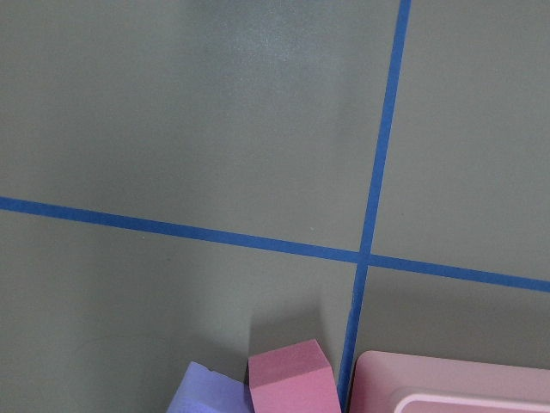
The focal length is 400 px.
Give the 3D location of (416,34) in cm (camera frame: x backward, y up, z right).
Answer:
(-34.3, 14.7, 12.2)

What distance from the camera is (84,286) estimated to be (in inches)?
12.64

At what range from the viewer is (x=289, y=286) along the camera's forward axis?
13.25 inches

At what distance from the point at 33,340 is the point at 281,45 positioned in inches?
12.41

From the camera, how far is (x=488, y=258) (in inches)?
13.90

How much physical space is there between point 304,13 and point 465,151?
183 millimetres

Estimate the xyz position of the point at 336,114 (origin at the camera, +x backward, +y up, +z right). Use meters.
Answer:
(-0.338, 0.077, 0.052)

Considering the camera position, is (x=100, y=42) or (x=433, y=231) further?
(x=433, y=231)

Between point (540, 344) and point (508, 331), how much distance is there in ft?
0.114

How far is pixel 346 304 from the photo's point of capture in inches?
13.44

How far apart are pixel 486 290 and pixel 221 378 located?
0.799 feet

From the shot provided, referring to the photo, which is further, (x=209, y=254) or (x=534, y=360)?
(x=534, y=360)

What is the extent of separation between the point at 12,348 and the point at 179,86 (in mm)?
251

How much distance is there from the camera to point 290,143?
335 mm

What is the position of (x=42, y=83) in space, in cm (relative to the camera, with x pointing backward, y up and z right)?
(-31.6, 9.7, -18.6)

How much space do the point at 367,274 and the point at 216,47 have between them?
0.755ft

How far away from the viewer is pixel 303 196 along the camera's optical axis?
33.6 centimetres

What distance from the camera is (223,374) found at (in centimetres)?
33.2

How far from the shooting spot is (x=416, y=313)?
347mm

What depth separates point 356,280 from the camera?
34.2cm
